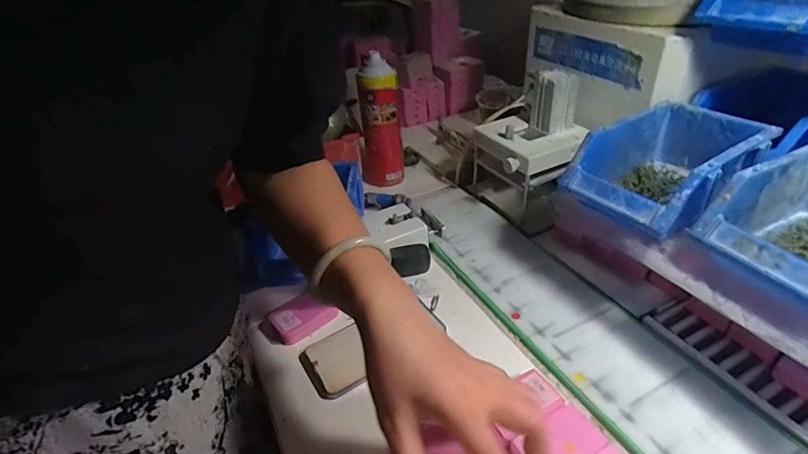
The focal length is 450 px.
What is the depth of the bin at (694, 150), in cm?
46.9
